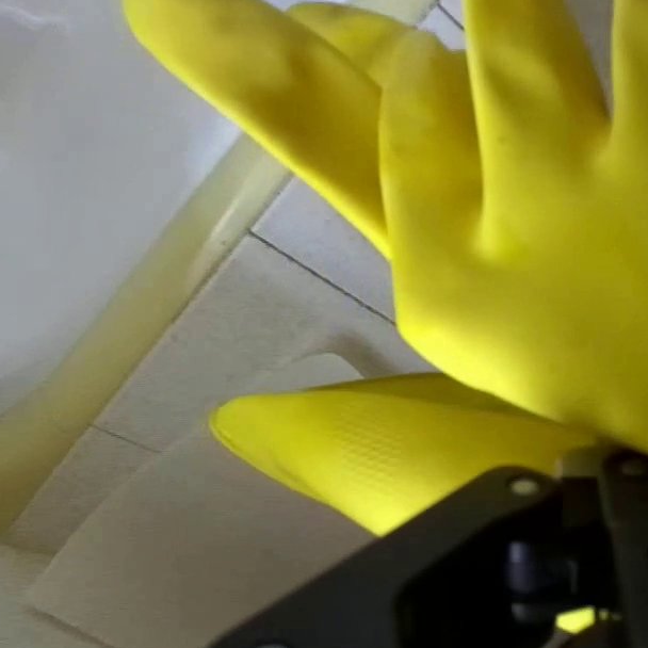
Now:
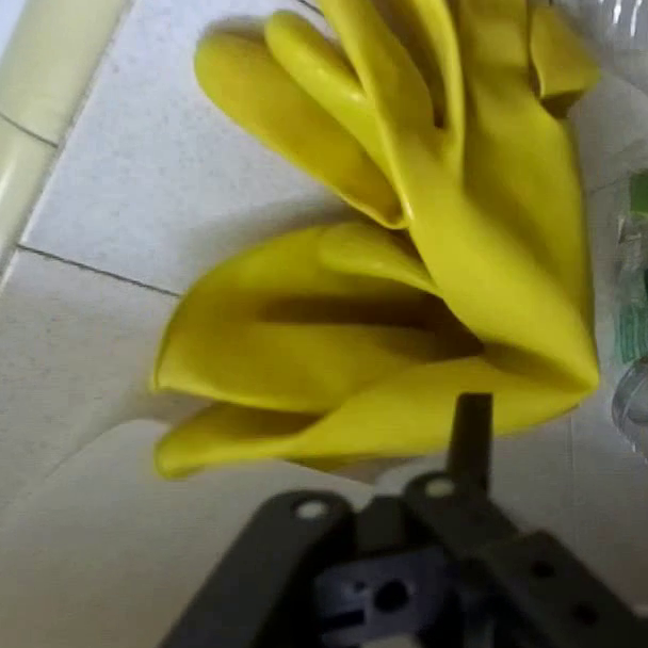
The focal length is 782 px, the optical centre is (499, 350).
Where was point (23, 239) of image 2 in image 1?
[255, 227]
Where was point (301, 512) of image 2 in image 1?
on the gripper
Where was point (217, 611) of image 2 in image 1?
on the gripper
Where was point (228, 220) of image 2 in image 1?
hidden
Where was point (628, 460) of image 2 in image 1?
out of view
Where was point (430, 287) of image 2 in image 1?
moved
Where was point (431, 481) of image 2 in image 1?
on the gripper
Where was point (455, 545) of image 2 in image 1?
on the gripper
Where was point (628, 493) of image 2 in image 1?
out of view
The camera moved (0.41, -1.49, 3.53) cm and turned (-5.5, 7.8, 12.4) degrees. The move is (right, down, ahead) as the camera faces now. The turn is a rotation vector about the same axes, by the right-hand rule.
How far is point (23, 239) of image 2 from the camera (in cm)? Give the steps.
In image 1: (255, 227)
Lens distortion: small
With the camera's turn undone = (255, 227) rotated by (5.5, -7.8, -12.4) degrees = (96, 212)
Parallax in x = 96 - 23 = 73 px
Pixels from centre = 96 - 499 = -403 px
Depth = (focal length * move right - pixels from centre * move ahead) / parallax = (782 * 0.41 - (-403) * 3.53) / 73 = (320.62 - (-1422.59)) / 73 = 1743.21 / 73 = 23.9 cm
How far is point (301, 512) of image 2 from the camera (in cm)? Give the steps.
In image 1: it moves with the camera, so can't triangulate
Estimated depth ~ 11.2 cm
